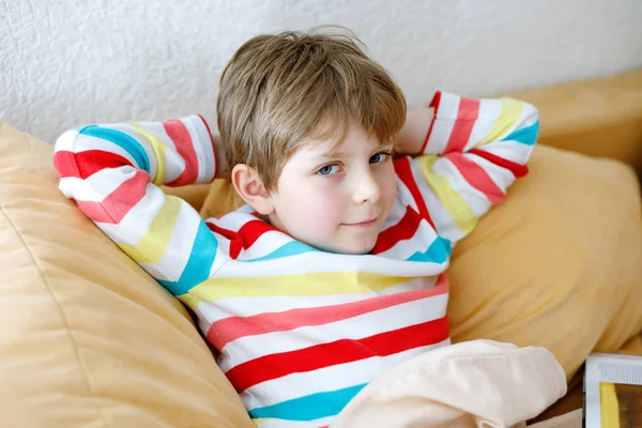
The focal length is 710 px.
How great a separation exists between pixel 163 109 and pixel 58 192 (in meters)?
0.31

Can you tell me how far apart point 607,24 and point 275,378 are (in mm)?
991

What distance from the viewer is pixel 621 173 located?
3.89ft

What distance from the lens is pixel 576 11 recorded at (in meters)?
1.35

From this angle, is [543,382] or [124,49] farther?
[124,49]

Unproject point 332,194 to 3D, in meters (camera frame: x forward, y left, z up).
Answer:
(0.85, -0.01, 0.02)

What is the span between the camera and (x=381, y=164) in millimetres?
894

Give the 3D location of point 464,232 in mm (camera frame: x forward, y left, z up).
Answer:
(1027, -207, -27)

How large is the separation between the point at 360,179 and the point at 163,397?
348 mm

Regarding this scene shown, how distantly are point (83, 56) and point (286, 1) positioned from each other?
12.6 inches

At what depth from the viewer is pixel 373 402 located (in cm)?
73

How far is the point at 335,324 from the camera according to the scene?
853 millimetres

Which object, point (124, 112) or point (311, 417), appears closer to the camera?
point (311, 417)

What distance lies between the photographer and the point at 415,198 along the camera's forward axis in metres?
1.00

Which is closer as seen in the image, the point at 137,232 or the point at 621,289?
the point at 137,232

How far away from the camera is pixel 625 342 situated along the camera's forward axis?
3.60 feet

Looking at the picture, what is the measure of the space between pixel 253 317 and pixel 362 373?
15 cm

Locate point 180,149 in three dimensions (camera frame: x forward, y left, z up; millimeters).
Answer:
(938, 185, 85)

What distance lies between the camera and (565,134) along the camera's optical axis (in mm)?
1275

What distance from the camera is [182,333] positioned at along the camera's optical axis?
768 millimetres

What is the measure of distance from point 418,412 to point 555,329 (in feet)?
1.13
